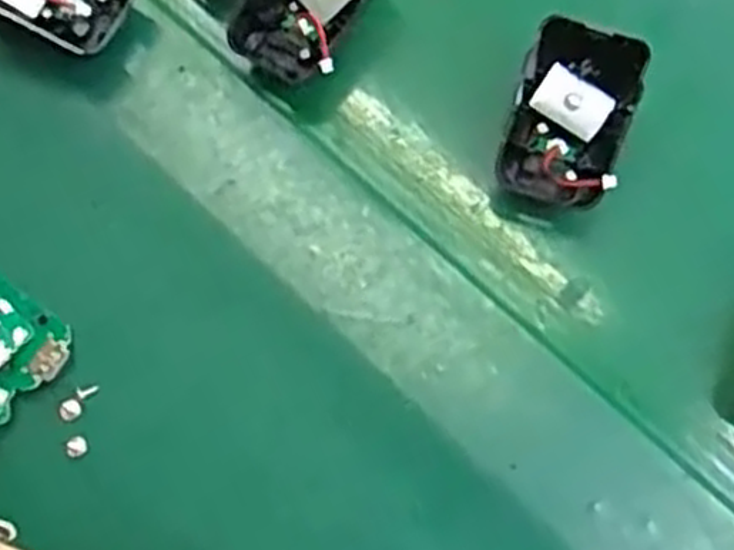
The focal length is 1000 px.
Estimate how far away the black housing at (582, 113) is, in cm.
39.0
